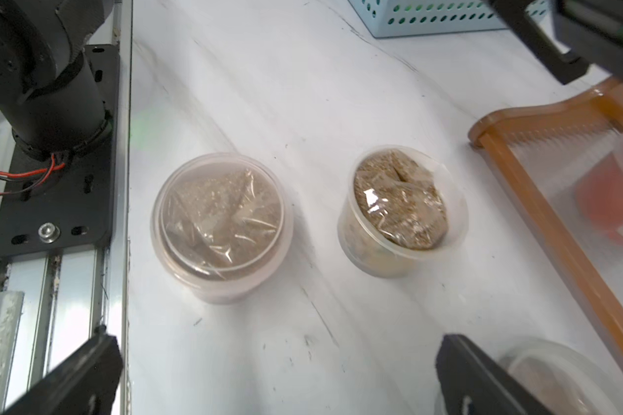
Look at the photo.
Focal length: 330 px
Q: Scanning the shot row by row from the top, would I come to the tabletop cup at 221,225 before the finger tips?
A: yes
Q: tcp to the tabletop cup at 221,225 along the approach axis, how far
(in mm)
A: 89 mm
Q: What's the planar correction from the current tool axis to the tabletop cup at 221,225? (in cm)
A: left by 3.5 cm; down by 2.4 cm
